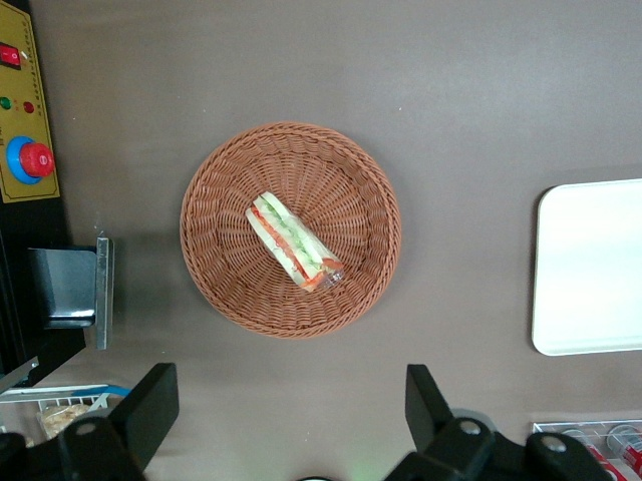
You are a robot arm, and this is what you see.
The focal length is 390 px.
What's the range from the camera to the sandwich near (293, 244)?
47.6 cm
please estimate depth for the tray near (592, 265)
57.3 cm
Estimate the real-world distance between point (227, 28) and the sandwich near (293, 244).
29.7 cm
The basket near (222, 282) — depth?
55.8 cm
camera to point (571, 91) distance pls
51.6 cm
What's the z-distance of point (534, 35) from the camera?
50.1 cm
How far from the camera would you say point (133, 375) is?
63.3 cm
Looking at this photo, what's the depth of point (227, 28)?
50.5 cm
